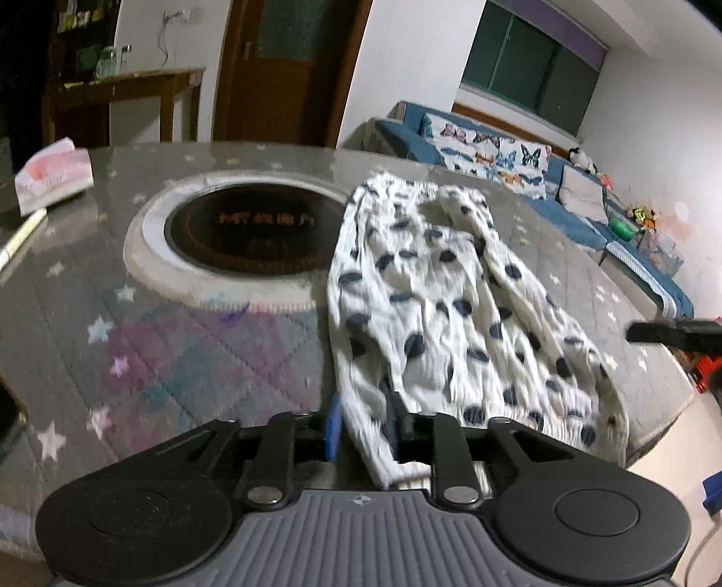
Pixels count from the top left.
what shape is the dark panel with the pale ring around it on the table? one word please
round

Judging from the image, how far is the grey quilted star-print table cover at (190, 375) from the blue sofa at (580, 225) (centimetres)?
269.6 cm

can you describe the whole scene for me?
a white cloth with dark spots is spread over a table with a grey star-print cover, and a black gripper is at the near edge. behind the table there's a blue sofa with butterfly-patterned cushions and some toys by the wall. a brown wooden door and a small wooden table are at the back of the room.

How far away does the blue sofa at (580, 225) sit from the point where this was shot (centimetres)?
209.4 cm

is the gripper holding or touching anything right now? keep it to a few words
the edge of the spotted cloth

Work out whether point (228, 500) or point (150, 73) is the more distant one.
Point (150, 73)

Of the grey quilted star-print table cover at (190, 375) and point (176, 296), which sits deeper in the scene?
Point (176, 296)

